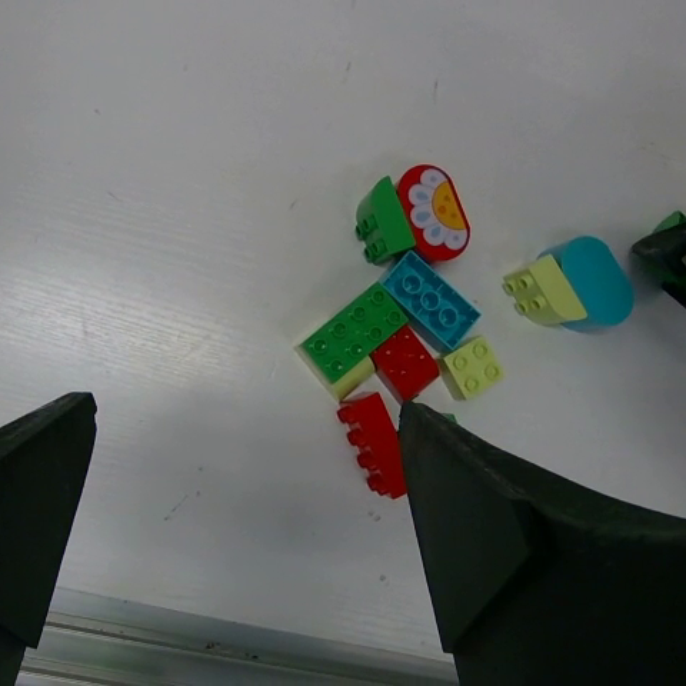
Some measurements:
<question>Suppose this photo were printed on window glass so it reads correctly from indoors. Seen from indoors, is the red lego located at 372,435 to the left or right of the teal-blue lego located at 588,263?</question>
<answer>left</answer>
<question>If you stuck a marker halfway between the teal-blue lego located at 588,263 and the red lego located at 372,435, which side of the marker would the teal-blue lego located at 588,263 be on, right or left?</question>
<answer>right</answer>
